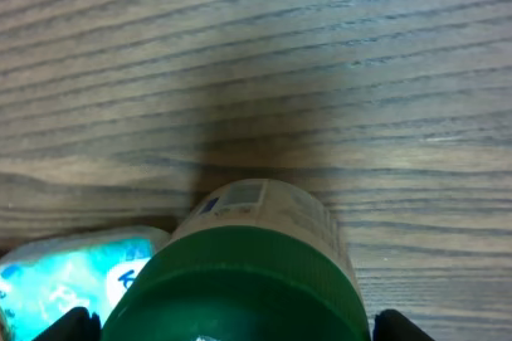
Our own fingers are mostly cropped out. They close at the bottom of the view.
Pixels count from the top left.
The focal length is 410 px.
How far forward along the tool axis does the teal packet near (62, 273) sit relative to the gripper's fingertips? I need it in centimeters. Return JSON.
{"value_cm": 5.3}
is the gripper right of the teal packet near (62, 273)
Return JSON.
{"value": true}
